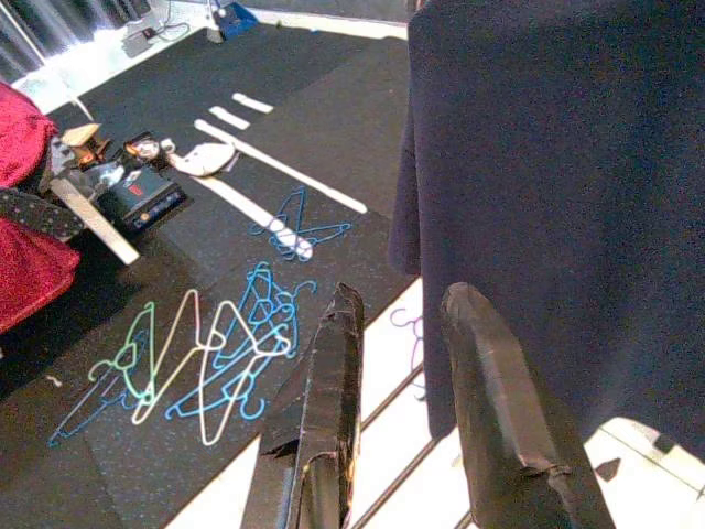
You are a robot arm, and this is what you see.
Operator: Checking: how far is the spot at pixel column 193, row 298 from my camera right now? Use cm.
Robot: Roughly 117.6 centimetres
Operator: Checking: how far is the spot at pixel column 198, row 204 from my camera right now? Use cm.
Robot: Roughly 145.3 centimetres
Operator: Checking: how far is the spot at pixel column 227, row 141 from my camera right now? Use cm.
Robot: Roughly 168.4 centimetres
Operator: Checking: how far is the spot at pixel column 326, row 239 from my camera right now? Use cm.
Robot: Roughly 119.7 centimetres
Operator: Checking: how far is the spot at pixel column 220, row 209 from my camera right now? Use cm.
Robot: Roughly 140.4 centimetres
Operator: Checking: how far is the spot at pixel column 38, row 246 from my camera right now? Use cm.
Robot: Roughly 97.7 centimetres
